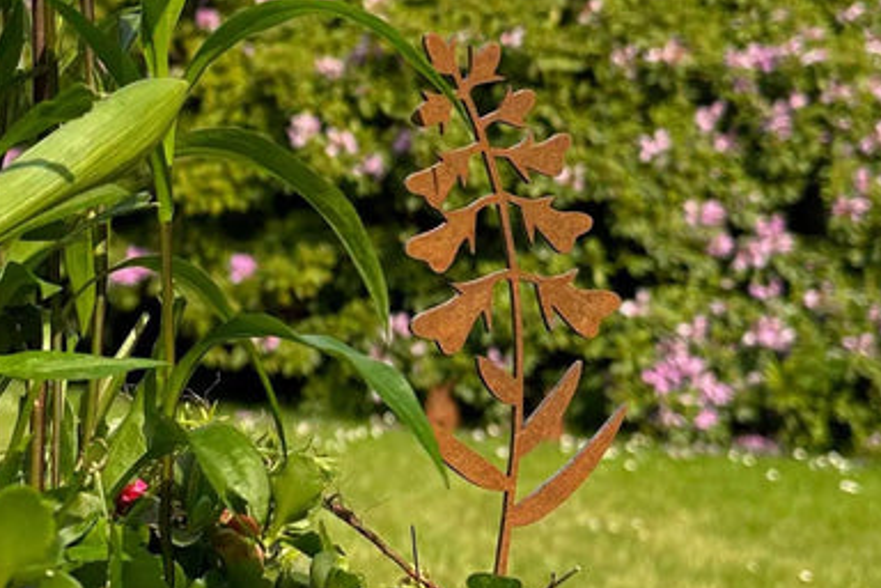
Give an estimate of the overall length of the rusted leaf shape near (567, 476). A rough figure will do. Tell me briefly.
That's around 6 centimeters.

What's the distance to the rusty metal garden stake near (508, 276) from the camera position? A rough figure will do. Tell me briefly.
I'd estimate 103 centimeters.

